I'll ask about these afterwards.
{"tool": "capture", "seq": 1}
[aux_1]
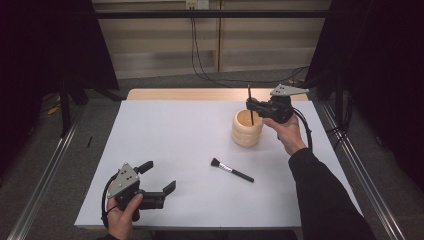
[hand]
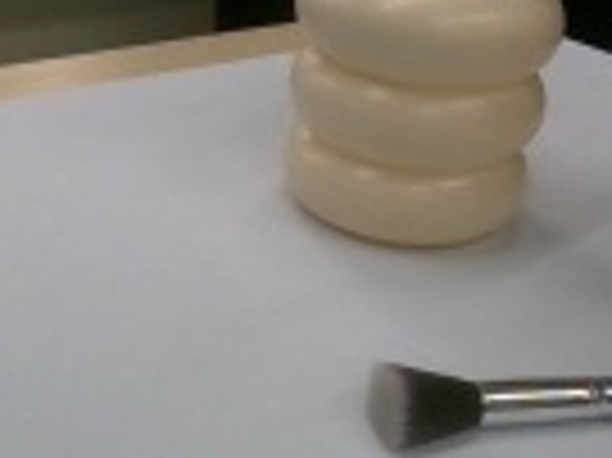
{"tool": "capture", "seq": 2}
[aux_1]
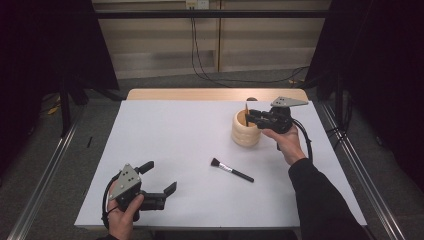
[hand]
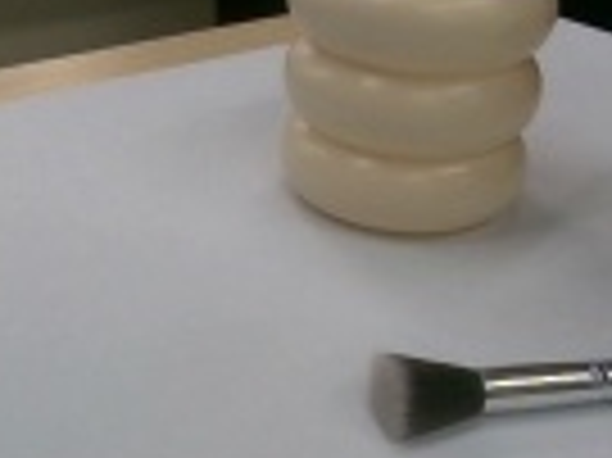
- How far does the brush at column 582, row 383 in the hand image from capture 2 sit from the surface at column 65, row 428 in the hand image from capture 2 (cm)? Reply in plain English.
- Straight-line distance, the surface at column 65, row 428 in the hand image from capture 2 to the brush at column 582, row 383 in the hand image from capture 2: 15.2 cm.
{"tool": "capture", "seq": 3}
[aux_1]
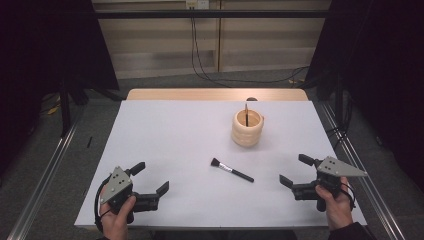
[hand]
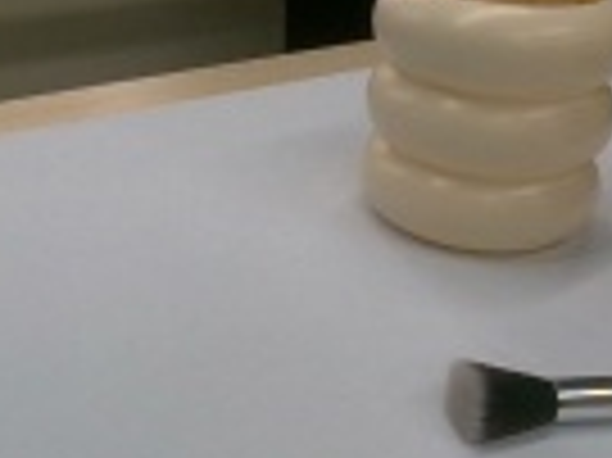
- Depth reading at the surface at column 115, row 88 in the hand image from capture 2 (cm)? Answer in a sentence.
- The surface at column 115, row 88 in the hand image from capture 2 appears at a camera distance of 52.2 cm.
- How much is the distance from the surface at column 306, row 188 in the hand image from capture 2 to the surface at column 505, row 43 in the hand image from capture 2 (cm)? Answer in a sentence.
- The actual distance between the surface at column 306, row 188 in the hand image from capture 2 and the surface at column 505, row 43 in the hand image from capture 2 is close to 9.5 cm.
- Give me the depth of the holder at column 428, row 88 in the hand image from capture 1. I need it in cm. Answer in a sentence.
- The distance from the camera to the holder at column 428, row 88 in the hand image from capture 1 comes out to 36.0 cm.
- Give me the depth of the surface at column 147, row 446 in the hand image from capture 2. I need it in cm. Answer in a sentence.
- Relative to the camera, the surface at column 147, row 446 in the hand image from capture 2 sits at a depth of 26.5 cm.
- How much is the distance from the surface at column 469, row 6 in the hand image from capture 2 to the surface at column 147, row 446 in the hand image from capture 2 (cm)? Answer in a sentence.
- The direct distance between the surface at column 469, row 6 in the hand image from capture 2 and the surface at column 147, row 446 in the hand image from capture 2 works out to 18.7 cm.
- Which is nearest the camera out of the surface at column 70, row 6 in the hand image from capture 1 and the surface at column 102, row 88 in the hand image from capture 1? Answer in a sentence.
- In the depth comparison of the surface at column 70, row 6 in the hand image from capture 1 and the surface at column 102, row 88 in the hand image from capture 1, the closer one is the surface at column 102, row 88 in the hand image from capture 1.
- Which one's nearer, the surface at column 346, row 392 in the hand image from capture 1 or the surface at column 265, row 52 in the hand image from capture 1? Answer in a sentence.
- Of the surface at column 265, row 52 in the hand image from capture 1 and the surface at column 346, row 392 in the hand image from capture 1, the one nearer the lens is the surface at column 346, row 392 in the hand image from capture 1.
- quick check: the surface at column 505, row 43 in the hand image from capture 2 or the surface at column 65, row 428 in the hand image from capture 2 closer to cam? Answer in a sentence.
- For the surface at column 505, row 43 in the hand image from capture 2 versus the surface at column 65, row 428 in the hand image from capture 2, closer to the camera is the surface at column 65, row 428 in the hand image from capture 2.
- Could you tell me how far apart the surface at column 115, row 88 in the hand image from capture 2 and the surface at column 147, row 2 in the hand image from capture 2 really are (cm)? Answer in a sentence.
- The distance of the surface at column 115, row 88 in the hand image from capture 2 from the surface at column 147, row 2 in the hand image from capture 2 is about 137.7 cm.
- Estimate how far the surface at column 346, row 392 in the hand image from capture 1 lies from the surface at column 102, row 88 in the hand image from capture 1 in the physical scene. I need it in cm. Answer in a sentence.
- The straight-line distance between the surface at column 102, row 88 in the hand image from capture 1 and the surface at column 346, row 392 in the hand image from capture 1 is 28.1 cm.
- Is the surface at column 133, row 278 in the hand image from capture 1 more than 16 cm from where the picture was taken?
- Yes.
